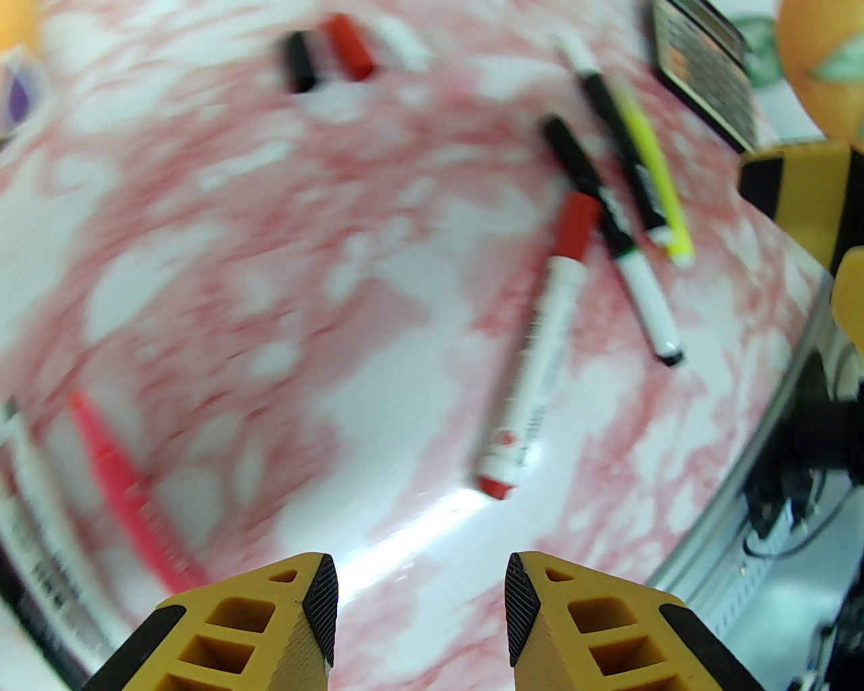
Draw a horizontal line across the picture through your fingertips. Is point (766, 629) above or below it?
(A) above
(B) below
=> (B) below
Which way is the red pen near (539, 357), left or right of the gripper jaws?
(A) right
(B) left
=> (A) right
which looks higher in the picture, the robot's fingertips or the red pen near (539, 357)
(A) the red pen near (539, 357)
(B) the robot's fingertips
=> (A) the red pen near (539, 357)
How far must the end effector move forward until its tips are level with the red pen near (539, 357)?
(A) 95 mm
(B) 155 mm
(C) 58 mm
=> (A) 95 mm
